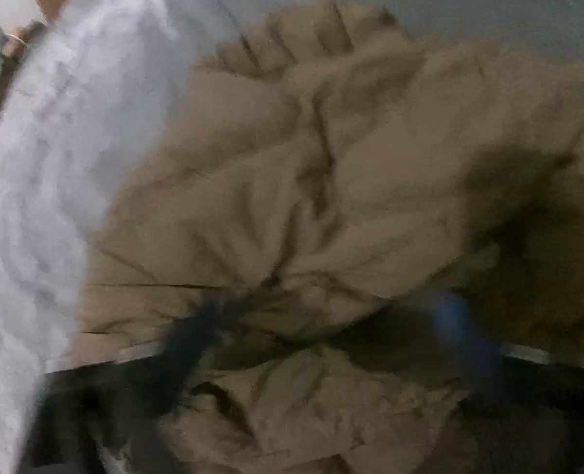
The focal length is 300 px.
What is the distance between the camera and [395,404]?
0.460ft

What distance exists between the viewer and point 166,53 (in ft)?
1.113

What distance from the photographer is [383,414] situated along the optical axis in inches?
5.51

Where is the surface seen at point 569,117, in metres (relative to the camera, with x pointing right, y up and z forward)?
(0.211, 0.090, 0.140)

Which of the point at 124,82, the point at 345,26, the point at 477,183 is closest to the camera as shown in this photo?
the point at 477,183

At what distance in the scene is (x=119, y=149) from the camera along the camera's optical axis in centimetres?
28.8

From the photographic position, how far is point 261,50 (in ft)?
0.741

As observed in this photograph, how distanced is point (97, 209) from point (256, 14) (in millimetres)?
315

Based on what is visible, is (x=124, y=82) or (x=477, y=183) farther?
(x=124, y=82)

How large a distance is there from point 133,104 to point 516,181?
1.329 feet

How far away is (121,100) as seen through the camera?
325mm

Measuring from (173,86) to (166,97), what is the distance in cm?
1.9

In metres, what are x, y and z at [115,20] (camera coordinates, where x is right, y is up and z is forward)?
(-0.458, 0.505, 0.487)

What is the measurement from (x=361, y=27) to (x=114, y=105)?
0.325 m

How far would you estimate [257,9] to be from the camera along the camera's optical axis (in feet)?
1.067

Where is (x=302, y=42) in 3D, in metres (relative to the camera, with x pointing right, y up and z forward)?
(0.005, 0.170, 0.222)

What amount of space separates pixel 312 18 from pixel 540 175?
0.237 metres

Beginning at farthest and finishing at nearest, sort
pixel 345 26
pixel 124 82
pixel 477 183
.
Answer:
pixel 124 82 → pixel 345 26 → pixel 477 183

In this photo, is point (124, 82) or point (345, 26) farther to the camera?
point (124, 82)

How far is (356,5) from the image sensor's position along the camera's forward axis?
0.220 metres

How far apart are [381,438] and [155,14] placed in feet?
2.268

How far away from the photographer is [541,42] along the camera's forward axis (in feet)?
0.682
